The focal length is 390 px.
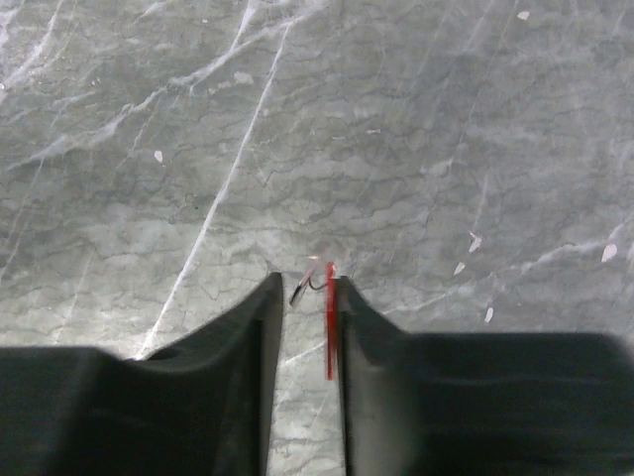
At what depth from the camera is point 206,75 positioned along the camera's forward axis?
0.18 metres

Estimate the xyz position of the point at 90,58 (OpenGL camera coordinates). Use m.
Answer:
(-0.106, 0.081, -0.175)

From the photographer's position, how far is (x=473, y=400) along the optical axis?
31 millimetres

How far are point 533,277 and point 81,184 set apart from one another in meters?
0.23

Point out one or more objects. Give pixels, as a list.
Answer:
- red key (330,322)

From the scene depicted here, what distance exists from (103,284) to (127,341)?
3.1 cm

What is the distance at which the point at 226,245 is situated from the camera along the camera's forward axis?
19.2 cm

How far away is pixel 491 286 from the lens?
0.21 meters

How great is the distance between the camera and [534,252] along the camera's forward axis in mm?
208

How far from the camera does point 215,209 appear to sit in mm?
189

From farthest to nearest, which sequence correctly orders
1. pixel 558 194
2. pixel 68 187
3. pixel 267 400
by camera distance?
pixel 558 194, pixel 68 187, pixel 267 400

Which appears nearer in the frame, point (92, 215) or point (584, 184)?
point (92, 215)

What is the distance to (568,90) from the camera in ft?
0.65

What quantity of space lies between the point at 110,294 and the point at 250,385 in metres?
0.14

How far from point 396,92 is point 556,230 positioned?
0.370 feet

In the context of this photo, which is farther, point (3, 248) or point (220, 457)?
point (3, 248)

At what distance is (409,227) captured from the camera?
0.20 metres

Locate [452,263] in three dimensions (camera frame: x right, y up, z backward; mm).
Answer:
(67, -15, -204)
